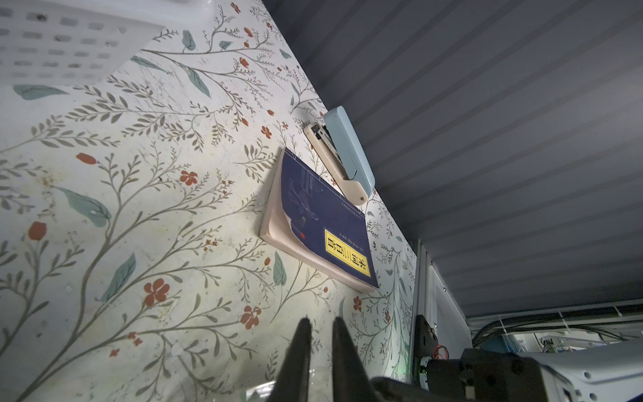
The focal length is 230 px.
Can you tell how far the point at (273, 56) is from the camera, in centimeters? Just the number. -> 38
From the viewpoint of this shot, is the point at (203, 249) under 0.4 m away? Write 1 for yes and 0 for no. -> 1
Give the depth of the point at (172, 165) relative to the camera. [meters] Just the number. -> 0.19
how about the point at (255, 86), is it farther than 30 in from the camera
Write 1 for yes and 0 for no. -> 0
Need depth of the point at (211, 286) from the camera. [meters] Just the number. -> 0.18
